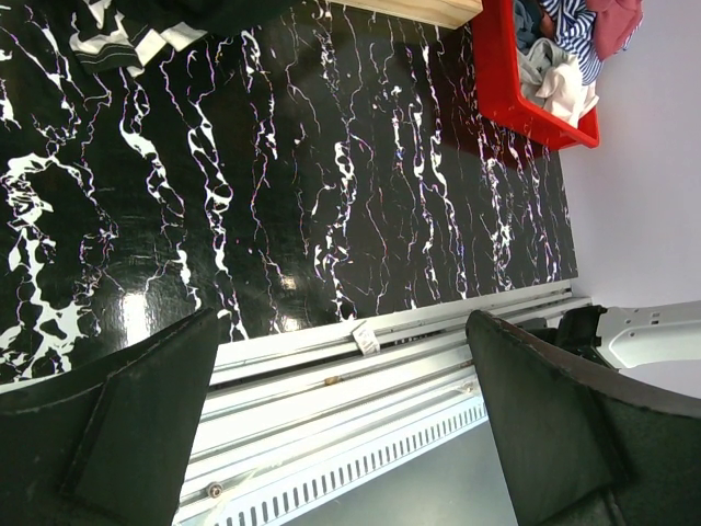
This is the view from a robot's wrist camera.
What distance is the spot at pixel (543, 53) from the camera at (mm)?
659
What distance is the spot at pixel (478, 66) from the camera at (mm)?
684
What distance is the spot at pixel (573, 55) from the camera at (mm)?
662
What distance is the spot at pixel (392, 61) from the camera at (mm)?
567
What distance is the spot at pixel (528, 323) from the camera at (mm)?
692
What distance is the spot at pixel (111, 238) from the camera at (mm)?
330
